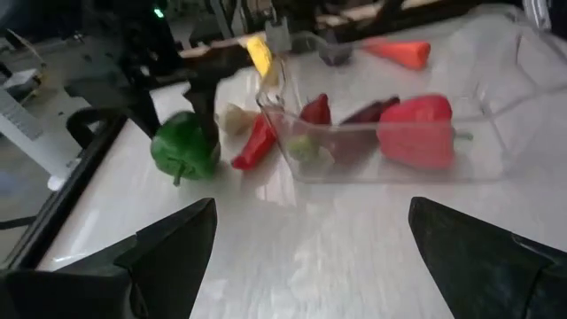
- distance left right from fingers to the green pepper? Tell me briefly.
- Estimate: 12.2 cm to the left.
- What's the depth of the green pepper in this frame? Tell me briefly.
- About 31.2 cm.
